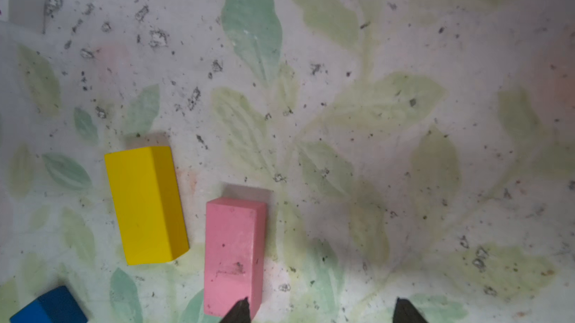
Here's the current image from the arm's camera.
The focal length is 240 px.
> Tell me whether the jaws would still fall short of the dark blue wooden cube at (52, 316) once pushed 8 centimetres along their axis.
Options: No | Yes
No
> How far to go forward till I'm level with the pink brick?
Options: 1.2 centimetres | 2.1 centimetres | 4.0 centimetres | 7.4 centimetres
4.0 centimetres
> How far must I translate sideways so my jaws align with the pink brick?
Options: left: 4.4 centimetres | right: 4.4 centimetres
left: 4.4 centimetres
